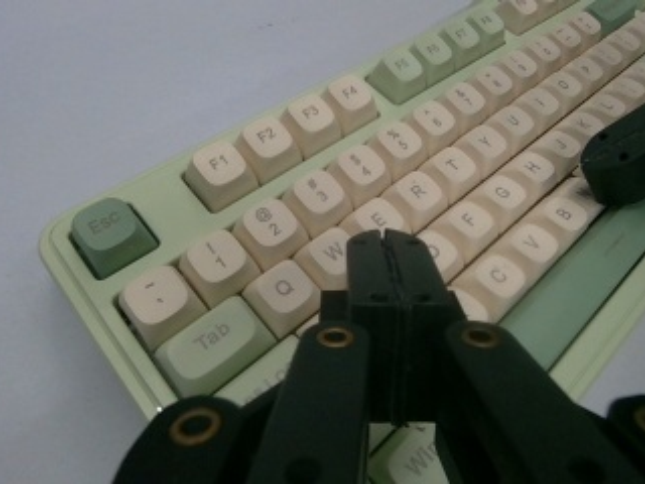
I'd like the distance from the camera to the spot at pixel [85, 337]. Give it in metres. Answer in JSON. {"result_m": 0.147}
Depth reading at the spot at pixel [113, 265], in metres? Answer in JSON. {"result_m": 0.126}
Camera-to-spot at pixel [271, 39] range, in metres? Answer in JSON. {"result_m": 0.245}
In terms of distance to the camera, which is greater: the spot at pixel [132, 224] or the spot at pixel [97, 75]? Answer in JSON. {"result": "spot at pixel [97, 75]"}
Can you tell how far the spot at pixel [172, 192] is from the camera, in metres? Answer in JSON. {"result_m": 0.144}
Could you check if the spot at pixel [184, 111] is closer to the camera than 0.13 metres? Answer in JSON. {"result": false}
